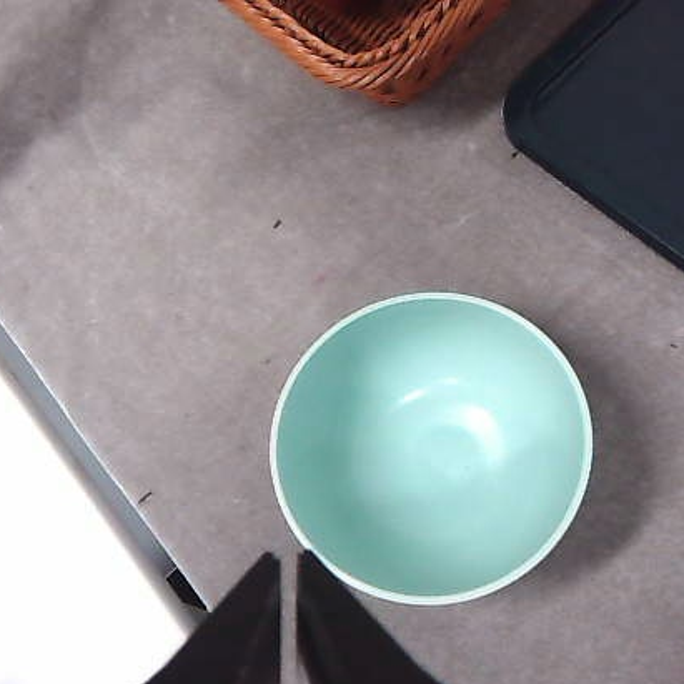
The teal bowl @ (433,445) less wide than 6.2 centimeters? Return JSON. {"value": false}
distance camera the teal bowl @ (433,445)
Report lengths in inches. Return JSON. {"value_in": 12.9}
